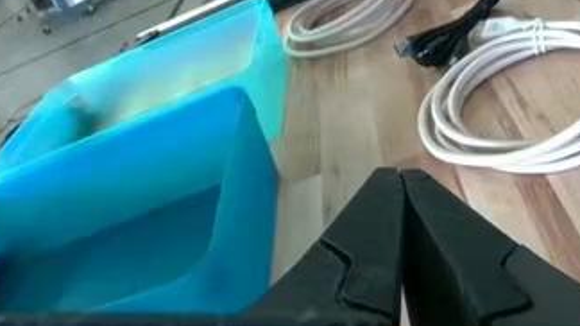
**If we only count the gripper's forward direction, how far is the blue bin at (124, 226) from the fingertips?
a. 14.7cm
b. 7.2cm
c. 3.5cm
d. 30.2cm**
d

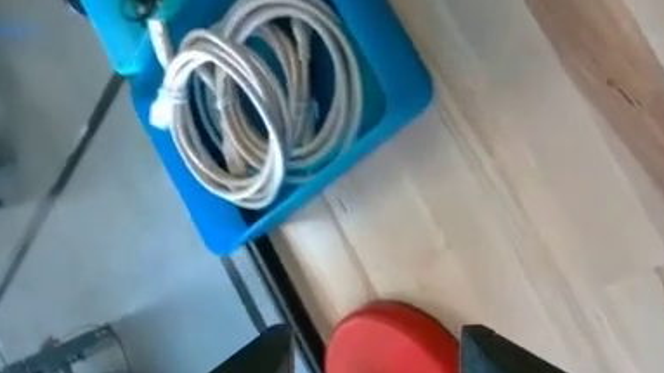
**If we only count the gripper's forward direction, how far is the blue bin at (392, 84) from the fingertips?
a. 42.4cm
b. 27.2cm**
b

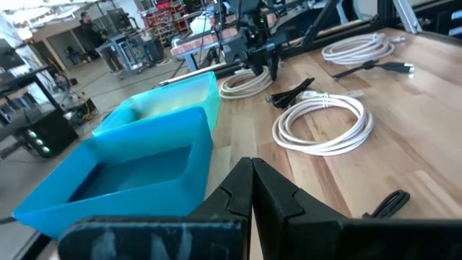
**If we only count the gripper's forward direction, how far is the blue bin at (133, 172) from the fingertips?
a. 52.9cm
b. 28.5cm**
b

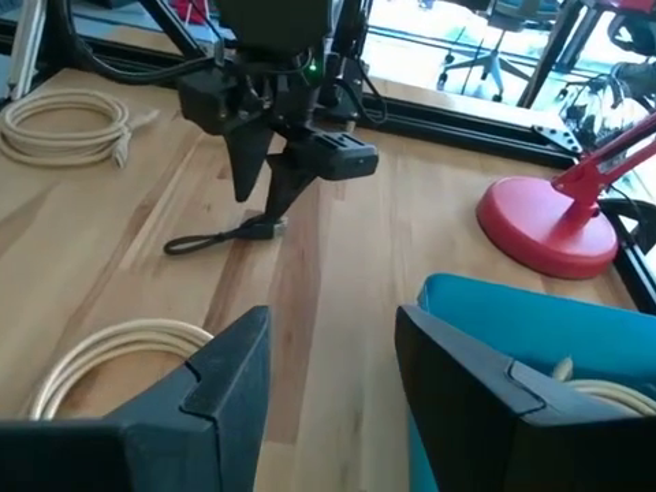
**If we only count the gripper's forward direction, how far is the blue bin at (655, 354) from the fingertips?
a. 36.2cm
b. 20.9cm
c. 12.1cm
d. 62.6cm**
b

